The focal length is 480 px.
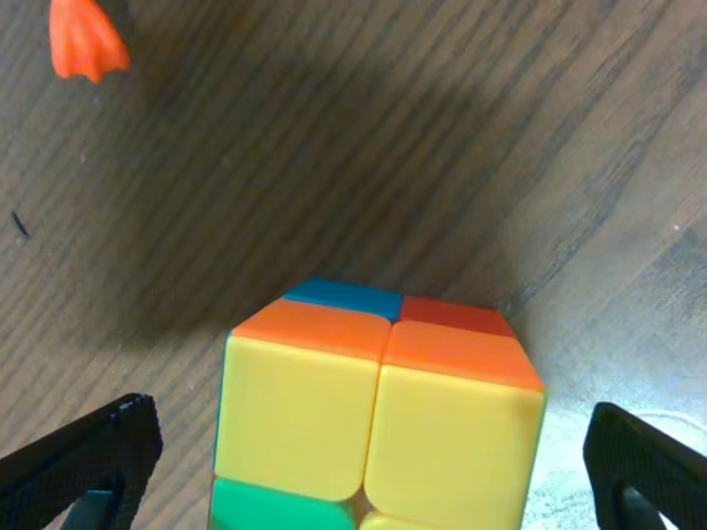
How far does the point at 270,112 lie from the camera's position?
0.119 m

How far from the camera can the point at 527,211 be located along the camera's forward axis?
11.2cm

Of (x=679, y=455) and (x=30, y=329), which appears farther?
(x=30, y=329)

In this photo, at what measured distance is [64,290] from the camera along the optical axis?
0.135 metres

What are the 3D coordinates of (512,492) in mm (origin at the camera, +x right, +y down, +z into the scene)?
(24, 34, 72)

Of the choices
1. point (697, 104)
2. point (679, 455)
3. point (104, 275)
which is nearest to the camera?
point (679, 455)

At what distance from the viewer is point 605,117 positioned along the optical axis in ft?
0.350

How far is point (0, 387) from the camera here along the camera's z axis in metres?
0.142

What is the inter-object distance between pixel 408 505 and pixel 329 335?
0.095 feet

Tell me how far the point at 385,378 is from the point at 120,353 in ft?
0.309

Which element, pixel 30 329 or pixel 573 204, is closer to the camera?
pixel 573 204

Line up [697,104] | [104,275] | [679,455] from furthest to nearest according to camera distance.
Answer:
[104,275]
[697,104]
[679,455]

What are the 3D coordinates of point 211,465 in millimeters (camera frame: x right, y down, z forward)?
(-39, 56, 134)

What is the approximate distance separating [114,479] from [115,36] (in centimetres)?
9.7

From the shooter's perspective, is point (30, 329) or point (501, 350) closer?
point (501, 350)

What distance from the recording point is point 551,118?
0.108 m

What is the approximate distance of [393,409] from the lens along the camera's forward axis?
7.2cm

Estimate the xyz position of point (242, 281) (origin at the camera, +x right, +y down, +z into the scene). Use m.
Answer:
(-0.029, 0.004, 0.126)

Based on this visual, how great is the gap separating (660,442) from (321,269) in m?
0.079

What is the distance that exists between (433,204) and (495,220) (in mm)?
15

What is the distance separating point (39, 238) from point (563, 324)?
0.461 ft

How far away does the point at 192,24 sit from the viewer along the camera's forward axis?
0.390ft

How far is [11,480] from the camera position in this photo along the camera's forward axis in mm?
61
